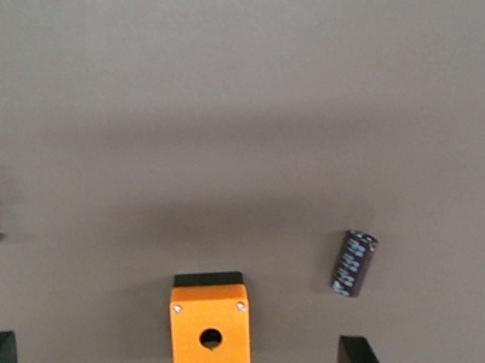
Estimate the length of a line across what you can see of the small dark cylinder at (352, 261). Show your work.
True span: about 6.5 cm
Endpoints: (342, 293), (363, 232)
Span in pixels = sqrt((363 - 342)^2 + (293 - 232)^2) = 65 px
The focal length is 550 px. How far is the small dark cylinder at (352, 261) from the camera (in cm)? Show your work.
Distance = focal length * true span / span in pixels = 550 * 6.5 / 65 = 55.0 cm
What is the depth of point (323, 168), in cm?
54.5
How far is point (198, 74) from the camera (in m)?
0.522
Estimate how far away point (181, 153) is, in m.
0.537
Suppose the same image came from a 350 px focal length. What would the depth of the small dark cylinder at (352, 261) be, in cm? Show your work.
Distance = focal length * true span / span in pixels = 350 * 6.5 / 65 = 35.0 cm
